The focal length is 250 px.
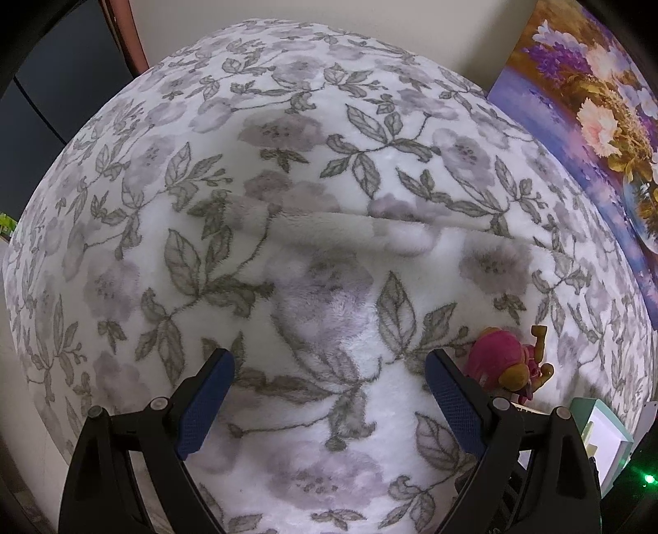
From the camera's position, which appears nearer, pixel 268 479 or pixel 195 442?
pixel 195 442

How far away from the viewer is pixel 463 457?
127 mm

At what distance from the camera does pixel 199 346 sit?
0.140m

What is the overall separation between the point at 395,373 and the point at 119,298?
20.3 centimetres

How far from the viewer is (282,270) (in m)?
0.153

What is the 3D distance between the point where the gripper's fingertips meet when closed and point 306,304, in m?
0.031

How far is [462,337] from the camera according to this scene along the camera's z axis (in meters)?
0.149

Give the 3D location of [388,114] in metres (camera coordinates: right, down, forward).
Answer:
(0.057, -0.159, 0.197)

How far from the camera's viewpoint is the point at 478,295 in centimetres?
15.7

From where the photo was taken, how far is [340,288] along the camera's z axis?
15.2 cm

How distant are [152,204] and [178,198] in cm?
2.7

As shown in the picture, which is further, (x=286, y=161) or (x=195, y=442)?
(x=286, y=161)

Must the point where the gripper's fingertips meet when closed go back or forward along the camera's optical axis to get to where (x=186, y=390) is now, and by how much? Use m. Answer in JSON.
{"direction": "back", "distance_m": 0.054}

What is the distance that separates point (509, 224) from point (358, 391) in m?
0.183

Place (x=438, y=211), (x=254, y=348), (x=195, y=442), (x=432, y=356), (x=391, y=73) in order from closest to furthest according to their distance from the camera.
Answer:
(x=195, y=442) → (x=432, y=356) → (x=254, y=348) → (x=438, y=211) → (x=391, y=73)

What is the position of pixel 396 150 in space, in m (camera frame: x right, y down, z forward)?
(0.057, -0.109, 0.184)

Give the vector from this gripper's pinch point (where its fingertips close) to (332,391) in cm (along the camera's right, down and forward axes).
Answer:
(0.3, 2.9, 0.7)

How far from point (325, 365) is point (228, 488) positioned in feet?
0.369

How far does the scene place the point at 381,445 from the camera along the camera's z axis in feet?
0.427

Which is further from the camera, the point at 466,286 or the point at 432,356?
the point at 466,286

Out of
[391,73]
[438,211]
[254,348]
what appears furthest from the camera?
[391,73]

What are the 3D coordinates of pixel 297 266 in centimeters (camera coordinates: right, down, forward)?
(-1.8, -1.0, 15.4)

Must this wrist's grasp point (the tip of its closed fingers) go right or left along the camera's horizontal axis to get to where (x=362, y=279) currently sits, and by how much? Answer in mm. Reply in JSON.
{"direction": "right", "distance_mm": 22}

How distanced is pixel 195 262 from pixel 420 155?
193 millimetres

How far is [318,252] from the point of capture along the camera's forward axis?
15.6 cm

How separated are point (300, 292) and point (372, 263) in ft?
0.159

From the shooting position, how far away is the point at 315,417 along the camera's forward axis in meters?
0.133
